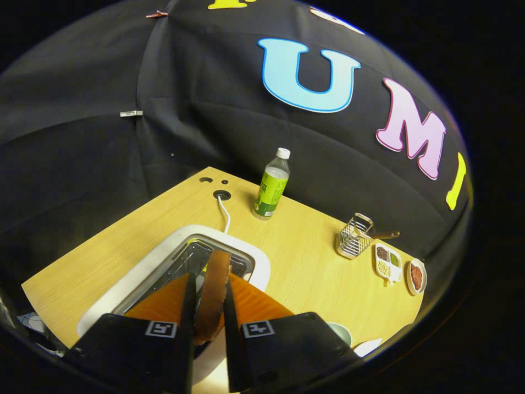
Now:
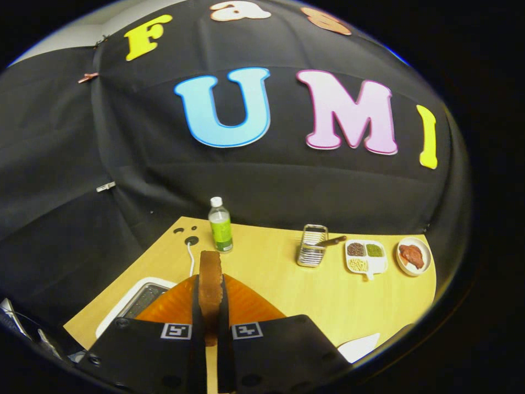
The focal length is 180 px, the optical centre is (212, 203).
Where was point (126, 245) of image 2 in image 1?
[132, 186]
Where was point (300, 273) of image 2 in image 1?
[338, 261]
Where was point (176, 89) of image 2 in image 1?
[260, 42]
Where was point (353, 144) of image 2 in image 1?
[410, 155]
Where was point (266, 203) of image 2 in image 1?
[314, 179]
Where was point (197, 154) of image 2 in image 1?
[259, 104]
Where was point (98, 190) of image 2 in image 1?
[122, 115]
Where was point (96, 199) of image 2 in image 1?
[115, 124]
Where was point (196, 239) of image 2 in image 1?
[227, 195]
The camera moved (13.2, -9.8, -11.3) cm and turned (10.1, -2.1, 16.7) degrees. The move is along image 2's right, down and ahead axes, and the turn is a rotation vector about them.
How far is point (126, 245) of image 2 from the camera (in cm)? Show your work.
In image 1: (132, 186)
Lens distortion: too large to triangulate
Estimated depth ≈ 86.1 cm
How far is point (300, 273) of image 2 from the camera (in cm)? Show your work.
In image 1: (338, 261)
Lens distortion: too large to triangulate
Estimated depth ≈ 43.8 cm
